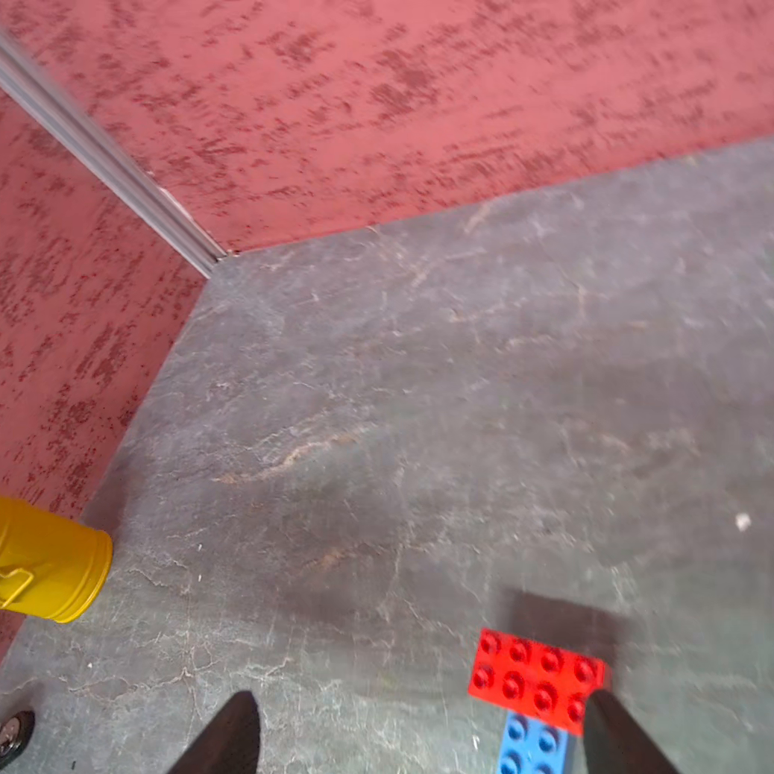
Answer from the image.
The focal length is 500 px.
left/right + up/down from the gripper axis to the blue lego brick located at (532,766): 5.3 centimetres to the right, then 15.5 centimetres down
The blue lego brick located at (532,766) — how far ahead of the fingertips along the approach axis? ~9.0 centimetres
